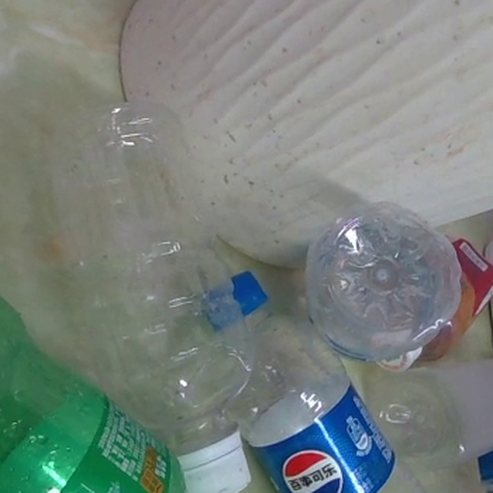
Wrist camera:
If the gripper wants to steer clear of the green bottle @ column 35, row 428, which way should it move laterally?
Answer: right
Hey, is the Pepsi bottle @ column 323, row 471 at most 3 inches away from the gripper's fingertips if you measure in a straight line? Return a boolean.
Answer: false
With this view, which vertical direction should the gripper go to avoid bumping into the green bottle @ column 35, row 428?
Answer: up
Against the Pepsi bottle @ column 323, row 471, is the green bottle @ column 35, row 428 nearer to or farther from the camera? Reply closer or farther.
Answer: closer
